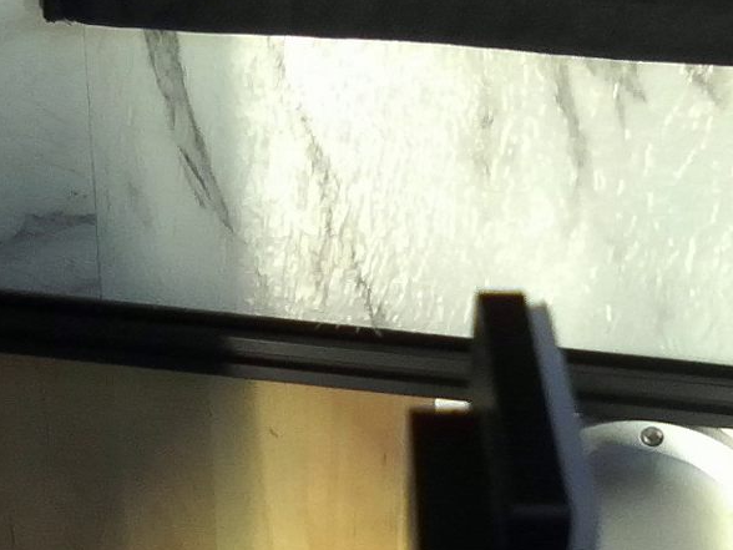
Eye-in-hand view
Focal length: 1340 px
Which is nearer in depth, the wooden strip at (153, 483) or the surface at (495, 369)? Going with the surface at (495, 369).
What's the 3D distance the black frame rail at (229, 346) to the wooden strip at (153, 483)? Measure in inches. Close to 3.9 in.
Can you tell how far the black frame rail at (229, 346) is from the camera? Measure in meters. The black frame rail at (229, 346) sits about 0.586 m away.
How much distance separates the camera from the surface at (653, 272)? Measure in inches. 21.5 in or so.
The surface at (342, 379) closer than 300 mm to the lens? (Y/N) N
